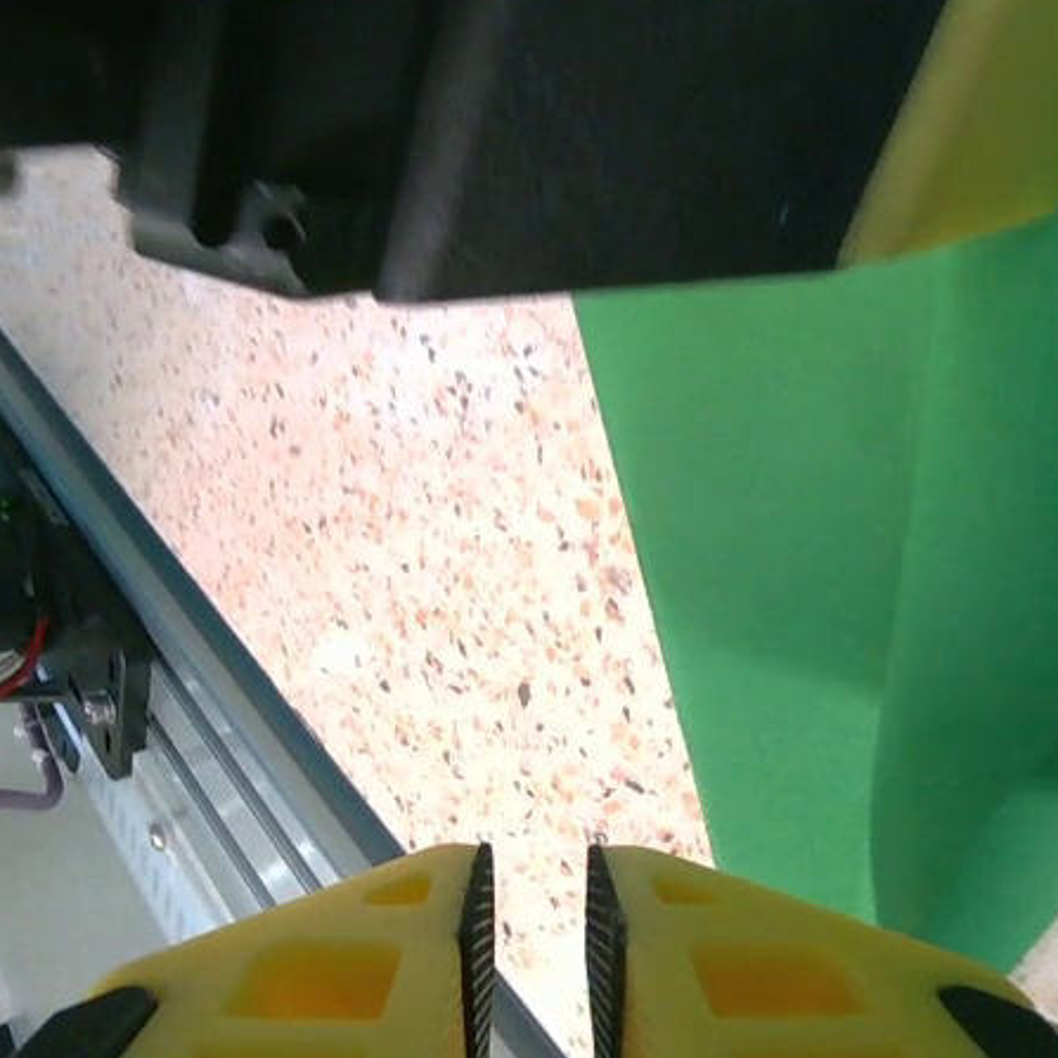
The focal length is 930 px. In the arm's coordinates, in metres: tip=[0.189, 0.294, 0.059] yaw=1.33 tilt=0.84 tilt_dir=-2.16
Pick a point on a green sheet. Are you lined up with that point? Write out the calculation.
Green sheet: pixel (952, 498)
Where the gripper would land if it went straight down: (820, 736)
Offset right in the picture ≈ 0.016 m
Offset up in the picture ≈ 0.035 m
Picture right, in the arm's axes = (cos(yaw), sin(yaw)) = (cos(1.33), sin(1.33)) = (0.238, 0.971)
Picture up, in the arm's axes = (-sin(yaw), cos(yaw)) = (-0.971, 0.238)
Move = offset right * picture right + offset up * picture up = 0.016 * (0.238, 0.971) + 0.035 * (-0.971, 0.238) = (-0.030, 0.024) m
Goal = tip + move = (0.189, 0.294) + (-0.030, 0.024) = (0.159, 0.318) m
Distance to move = sqrt((-0.030)^2 + 0.024^2) = 0.038 m
Lined up (within 0.02 m)? 0.038 >= 0.02, so no
